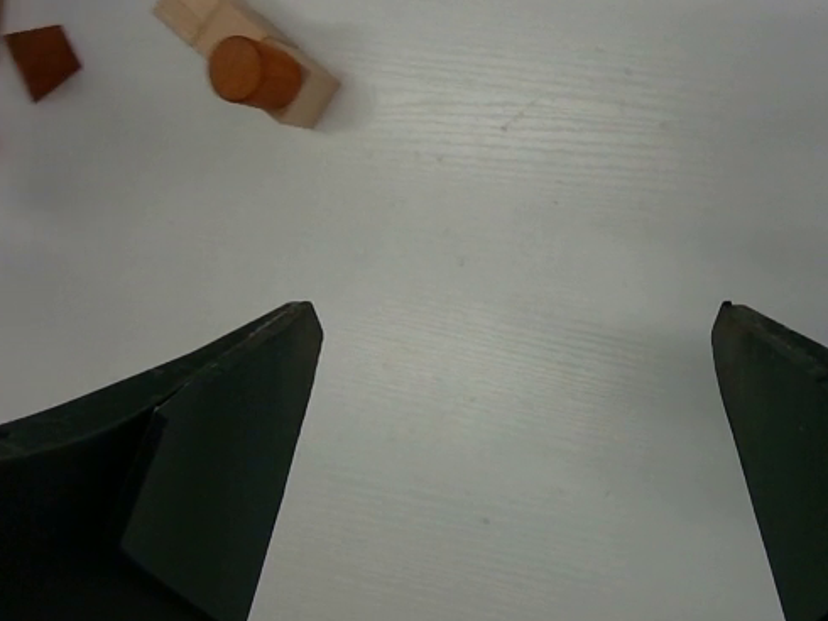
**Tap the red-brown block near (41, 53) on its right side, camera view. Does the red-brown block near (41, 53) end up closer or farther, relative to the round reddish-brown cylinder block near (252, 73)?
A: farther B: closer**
A

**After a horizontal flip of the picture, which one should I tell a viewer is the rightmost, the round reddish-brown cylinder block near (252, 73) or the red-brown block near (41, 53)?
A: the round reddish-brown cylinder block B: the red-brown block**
B

